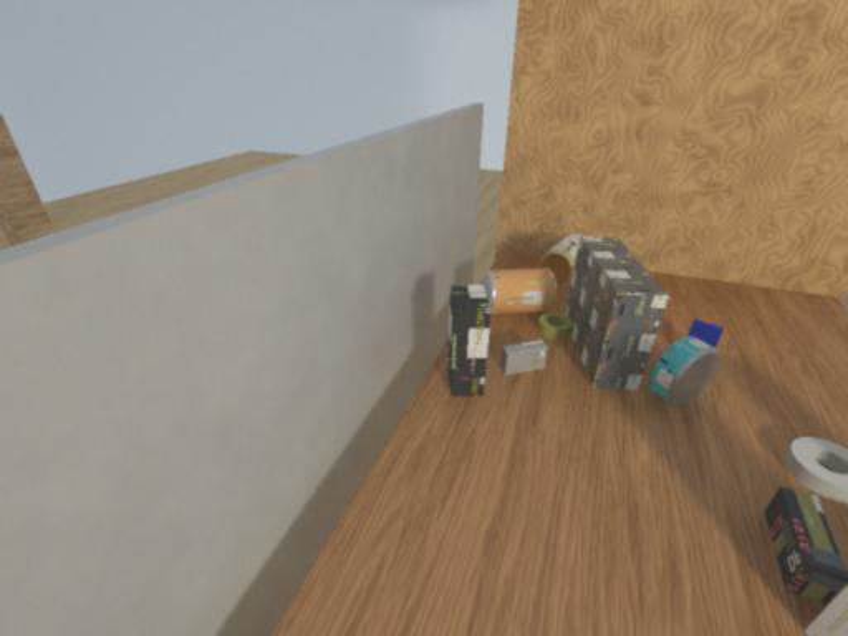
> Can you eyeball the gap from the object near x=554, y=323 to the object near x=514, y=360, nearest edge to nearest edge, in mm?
67 mm
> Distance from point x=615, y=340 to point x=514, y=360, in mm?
130 mm
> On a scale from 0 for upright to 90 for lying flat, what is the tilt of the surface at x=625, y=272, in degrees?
90°
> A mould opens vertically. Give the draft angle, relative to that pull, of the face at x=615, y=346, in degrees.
0°
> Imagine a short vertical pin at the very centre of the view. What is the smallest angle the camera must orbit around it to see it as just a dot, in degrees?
59°
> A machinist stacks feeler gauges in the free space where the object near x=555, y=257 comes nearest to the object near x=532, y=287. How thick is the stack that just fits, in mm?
80 mm
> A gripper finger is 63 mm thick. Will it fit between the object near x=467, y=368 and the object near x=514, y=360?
no
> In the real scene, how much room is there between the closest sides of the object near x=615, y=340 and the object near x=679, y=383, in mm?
12 mm
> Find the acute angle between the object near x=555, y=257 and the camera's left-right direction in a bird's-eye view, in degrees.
55°
